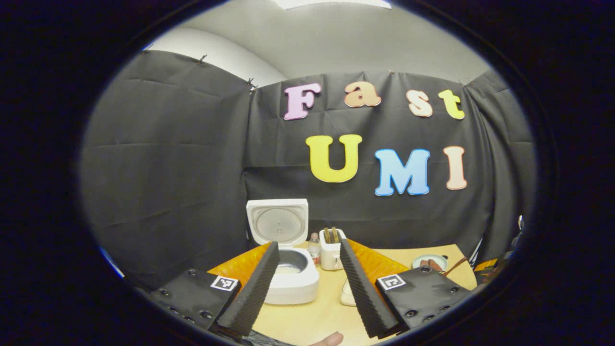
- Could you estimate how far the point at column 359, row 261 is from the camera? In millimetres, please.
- 96 mm
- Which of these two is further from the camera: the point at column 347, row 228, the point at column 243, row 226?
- the point at column 243, row 226
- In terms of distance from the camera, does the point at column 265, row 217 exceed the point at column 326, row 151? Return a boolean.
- false
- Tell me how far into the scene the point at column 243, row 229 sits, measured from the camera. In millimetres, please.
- 1107 mm
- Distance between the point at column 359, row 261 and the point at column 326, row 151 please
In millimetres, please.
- 914 mm
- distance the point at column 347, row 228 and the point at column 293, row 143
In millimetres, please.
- 775 mm
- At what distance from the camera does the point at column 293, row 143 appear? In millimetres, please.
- 1074 mm
